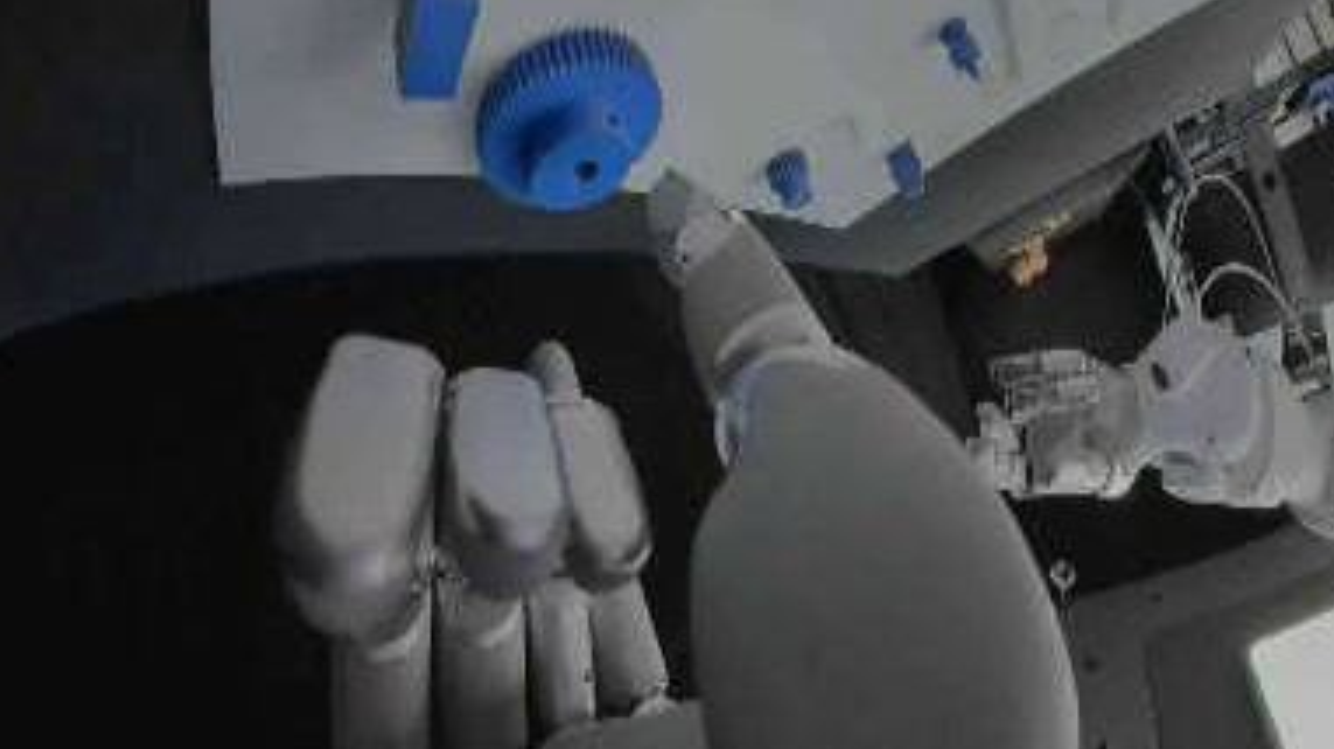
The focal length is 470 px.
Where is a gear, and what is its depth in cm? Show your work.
Location: (572, 120)
Edges: (567, 33), (567, 211)
Size in pixels = 211 - 33 = 178 px
Real size: about 4.7 cm
Depth = focal length * real size / size in pixels = 470 * 4.7 / 178 = 12.4 cm
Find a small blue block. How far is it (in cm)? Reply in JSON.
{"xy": [435, 8], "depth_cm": 6.5}
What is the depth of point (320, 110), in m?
0.10
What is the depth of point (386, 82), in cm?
10.0
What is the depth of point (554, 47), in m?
0.11
